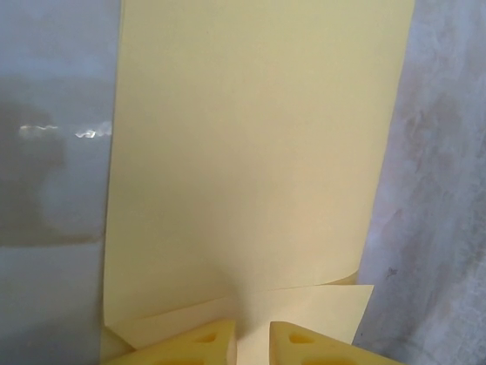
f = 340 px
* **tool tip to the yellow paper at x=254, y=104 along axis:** 16 mm
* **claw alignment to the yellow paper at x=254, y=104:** right by 0 mm, up by 59 mm
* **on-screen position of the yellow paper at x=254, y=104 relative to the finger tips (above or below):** above
